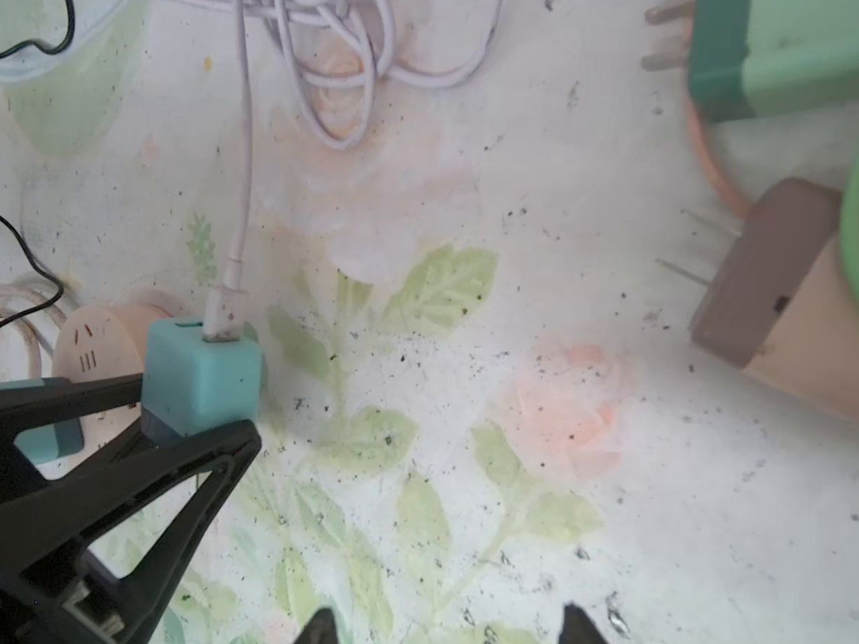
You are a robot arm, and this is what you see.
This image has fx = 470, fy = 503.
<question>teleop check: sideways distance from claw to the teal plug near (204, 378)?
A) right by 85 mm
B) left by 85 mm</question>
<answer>B</answer>
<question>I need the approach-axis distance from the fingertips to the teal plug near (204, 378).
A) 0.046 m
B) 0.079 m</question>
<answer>B</answer>
